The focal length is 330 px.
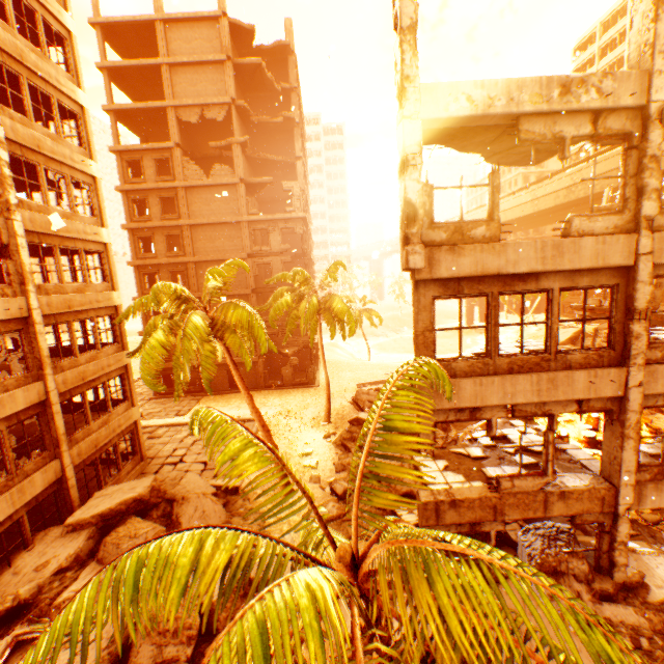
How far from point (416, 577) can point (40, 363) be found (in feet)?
47.4

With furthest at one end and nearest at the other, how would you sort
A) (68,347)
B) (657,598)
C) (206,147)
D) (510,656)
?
1. (206,147)
2. (68,347)
3. (657,598)
4. (510,656)

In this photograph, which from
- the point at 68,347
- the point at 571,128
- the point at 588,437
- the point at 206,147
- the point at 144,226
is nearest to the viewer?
the point at 571,128

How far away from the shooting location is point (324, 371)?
23.2 m

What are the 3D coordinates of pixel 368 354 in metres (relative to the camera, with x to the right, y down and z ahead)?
(4.63, 2.81, 41.75)

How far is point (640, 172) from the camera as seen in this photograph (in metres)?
6.99

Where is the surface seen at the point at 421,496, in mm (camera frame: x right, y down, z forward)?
(2230, 4086, 8250)

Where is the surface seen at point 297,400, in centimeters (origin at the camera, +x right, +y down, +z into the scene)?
(-294, 584, 2809)

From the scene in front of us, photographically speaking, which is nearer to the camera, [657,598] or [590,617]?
[590,617]

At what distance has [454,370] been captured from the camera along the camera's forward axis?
7.71 metres

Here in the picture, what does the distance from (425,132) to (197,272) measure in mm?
26085

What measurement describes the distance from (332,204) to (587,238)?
78.0 meters

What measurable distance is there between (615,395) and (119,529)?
542 inches

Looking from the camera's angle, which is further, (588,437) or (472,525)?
(588,437)

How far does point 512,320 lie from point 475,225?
6635cm

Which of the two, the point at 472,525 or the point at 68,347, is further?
the point at 68,347

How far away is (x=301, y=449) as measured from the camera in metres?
18.5

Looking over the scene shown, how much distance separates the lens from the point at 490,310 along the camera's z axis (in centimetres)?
756

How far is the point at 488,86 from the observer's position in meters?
6.66

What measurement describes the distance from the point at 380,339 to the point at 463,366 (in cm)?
5640

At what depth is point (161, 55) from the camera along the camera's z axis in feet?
87.2

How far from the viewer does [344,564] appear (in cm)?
335

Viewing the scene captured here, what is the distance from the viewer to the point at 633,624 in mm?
7859
